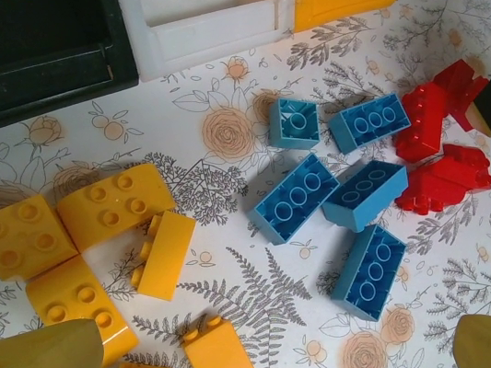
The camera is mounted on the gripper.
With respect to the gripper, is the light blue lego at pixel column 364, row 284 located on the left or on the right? Right, no doubt.
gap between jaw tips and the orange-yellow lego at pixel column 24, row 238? Estimated at 0.143 m.
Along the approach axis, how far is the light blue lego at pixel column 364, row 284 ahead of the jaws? About 0.137 m, forward only.
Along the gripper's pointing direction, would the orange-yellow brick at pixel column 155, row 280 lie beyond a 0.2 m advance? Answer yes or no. no
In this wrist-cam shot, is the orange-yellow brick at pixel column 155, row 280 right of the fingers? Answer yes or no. no
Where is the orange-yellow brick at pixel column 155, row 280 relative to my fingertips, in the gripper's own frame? It's 0.066 m left, 0.051 m down and 0.087 m forward in the gripper's frame.
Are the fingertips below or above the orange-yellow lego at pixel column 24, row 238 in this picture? The fingertips appear below the orange-yellow lego at pixel column 24, row 238 in the picture.
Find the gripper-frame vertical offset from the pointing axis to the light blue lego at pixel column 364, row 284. The up/down offset of the light blue lego at pixel column 364, row 284 from the tool axis, in the end effector's frame, is 0.095 m down.
